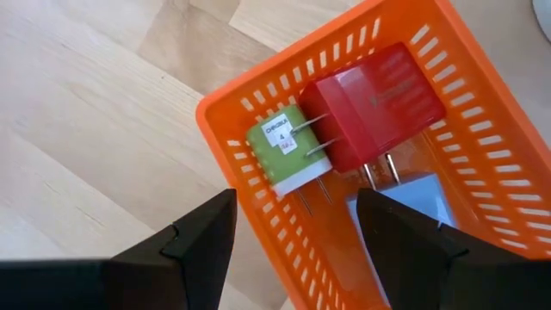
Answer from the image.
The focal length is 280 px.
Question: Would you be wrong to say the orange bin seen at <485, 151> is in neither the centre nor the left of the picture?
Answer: No.

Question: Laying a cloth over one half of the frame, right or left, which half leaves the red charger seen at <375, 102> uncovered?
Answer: Left.

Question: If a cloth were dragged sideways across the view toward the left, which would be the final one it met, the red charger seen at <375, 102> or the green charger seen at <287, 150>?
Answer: The green charger.

